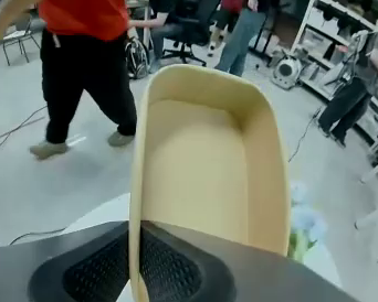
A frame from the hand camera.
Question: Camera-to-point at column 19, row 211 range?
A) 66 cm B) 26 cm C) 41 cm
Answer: A) 66 cm

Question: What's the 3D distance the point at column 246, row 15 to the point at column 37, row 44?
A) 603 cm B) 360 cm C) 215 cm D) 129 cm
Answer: B) 360 cm

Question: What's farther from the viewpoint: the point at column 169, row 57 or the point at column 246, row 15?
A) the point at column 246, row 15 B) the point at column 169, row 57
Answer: B) the point at column 169, row 57

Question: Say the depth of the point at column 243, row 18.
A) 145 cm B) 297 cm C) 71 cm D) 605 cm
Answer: A) 145 cm

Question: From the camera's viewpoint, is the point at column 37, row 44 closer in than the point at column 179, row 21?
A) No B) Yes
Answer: A) No

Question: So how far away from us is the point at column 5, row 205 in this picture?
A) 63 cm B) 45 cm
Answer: A) 63 cm

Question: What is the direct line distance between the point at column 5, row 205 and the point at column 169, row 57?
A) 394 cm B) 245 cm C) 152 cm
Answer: B) 245 cm

